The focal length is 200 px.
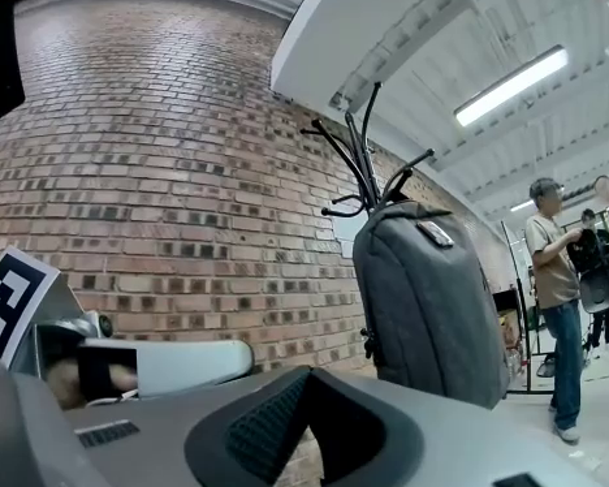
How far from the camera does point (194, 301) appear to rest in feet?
1.897

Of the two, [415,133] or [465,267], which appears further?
[415,133]

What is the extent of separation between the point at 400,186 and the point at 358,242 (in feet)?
0.585

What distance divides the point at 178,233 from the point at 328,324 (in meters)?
0.673

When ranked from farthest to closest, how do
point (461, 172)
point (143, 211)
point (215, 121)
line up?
point (461, 172) > point (215, 121) > point (143, 211)

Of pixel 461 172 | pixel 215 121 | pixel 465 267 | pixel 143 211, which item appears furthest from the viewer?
pixel 461 172

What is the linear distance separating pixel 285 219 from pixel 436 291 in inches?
27.67

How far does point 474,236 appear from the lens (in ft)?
7.536

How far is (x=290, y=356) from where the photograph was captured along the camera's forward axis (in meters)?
0.650

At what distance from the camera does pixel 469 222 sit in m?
2.339

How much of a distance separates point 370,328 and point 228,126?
1.060 meters

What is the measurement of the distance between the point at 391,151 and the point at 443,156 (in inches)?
45.93

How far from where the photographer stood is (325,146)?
1189 mm

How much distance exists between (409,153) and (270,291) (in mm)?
2071

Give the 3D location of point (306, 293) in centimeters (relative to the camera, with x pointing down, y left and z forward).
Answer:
(20.2, -0.7, 77.4)

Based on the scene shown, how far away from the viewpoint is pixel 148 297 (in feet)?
1.694

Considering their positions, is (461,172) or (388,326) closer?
(388,326)

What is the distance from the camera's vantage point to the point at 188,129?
78.8cm

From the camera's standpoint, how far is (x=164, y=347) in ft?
0.280

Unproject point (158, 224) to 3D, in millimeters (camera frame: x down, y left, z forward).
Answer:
(-78, 508, 607)

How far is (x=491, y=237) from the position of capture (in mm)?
3054

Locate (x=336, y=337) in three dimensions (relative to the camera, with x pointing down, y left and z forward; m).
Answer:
(0.398, -0.134, 0.761)

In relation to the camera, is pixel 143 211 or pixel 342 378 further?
pixel 143 211
